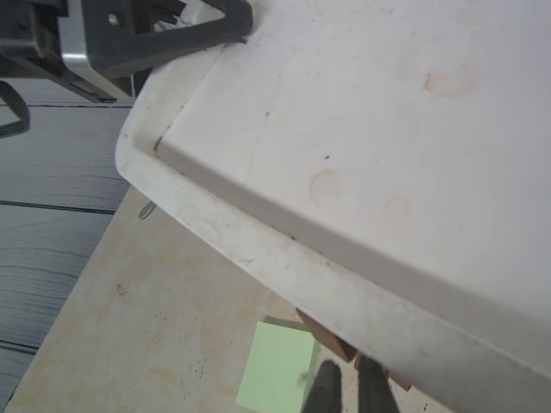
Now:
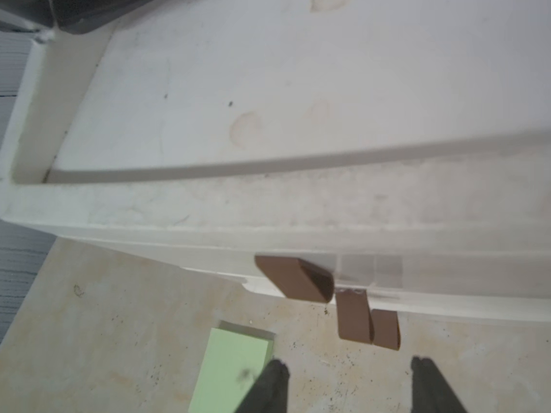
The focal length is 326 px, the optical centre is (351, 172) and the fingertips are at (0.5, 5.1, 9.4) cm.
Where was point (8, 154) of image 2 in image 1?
[136, 117]
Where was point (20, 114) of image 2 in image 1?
[151, 87]
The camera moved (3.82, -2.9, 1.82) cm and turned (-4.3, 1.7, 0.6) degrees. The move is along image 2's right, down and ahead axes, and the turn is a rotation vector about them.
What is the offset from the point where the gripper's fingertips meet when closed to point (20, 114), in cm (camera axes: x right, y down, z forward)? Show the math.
Match in image 1: (151, 87)
Lens distortion: small
Corrected for the turn = (151, 87) rotated by (4.3, -1.7, -0.6) degrees = (132, 61)
Disparity in x = 132 - 20 = 112 px
Pixels from centre = 132 - 351 = -219 px
Depth = (focal length * move right - pixels from centre * move ahead) / disparity = (326 * 3.82 - (-219) * 1.82) / 112 = (1245.32 - (-398.58)) / 112 = 1643.9 / 112 = 14.7 cm
Right of the camera = (x - centre x) * depth / focal length = (20 - 351) * 14.7 / 326 = -14.9 cm
Down from the camera = (y - centre y) * depth / focal length = (114 - 172) * 14.7 / 326 = -2.6 cm
Offset = (right, down, depth) - fingertips = (-14.9, -2.6, 14.7) - (0.5, 5.1, 9.4) = (-15.4, -7.7, 5.3) cm
Between the fingers? no
